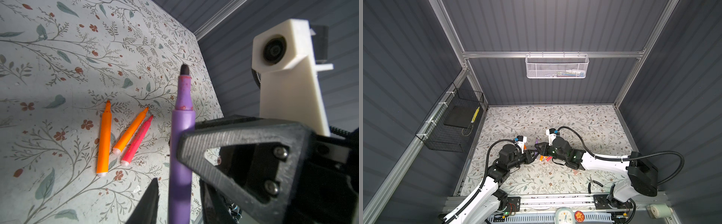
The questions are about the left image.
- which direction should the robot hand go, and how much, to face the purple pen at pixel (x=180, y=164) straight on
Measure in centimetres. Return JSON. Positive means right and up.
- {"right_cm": 0.1, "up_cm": 2.7}
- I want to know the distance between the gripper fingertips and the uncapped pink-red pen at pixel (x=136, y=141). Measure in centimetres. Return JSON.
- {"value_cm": 17.8}
